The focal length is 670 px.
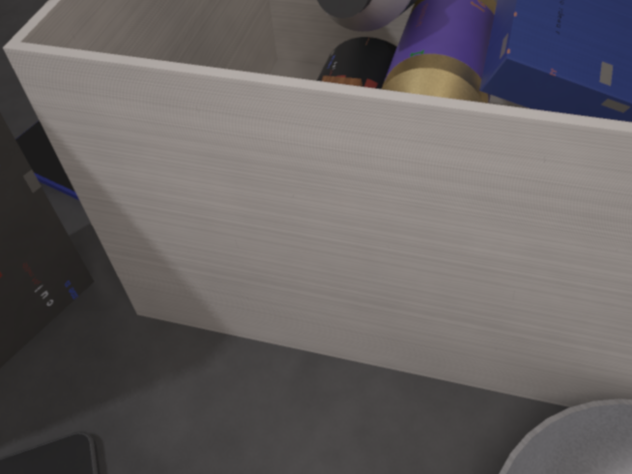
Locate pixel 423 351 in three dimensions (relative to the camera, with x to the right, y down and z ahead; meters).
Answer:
(0.065, 0.069, 0.406)

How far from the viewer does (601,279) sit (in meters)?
0.31

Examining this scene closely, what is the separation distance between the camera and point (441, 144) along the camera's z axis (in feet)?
0.90

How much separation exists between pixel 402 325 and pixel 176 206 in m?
0.14

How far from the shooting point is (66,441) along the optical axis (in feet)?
1.35

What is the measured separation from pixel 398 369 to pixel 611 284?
0.16m

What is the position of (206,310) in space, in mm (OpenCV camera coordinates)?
(-71, 47, 442)

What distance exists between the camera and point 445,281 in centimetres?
34.5

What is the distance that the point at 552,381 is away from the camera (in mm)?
391

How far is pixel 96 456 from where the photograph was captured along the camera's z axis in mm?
408

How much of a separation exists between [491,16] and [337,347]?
23.0 centimetres

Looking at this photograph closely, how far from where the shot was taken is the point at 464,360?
0.40m

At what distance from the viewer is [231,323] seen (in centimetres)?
44.6

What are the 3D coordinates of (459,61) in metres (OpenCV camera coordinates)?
(0.080, -0.098, 0.370)

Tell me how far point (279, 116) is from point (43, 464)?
0.26 meters

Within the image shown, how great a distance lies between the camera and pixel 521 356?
38.0 cm
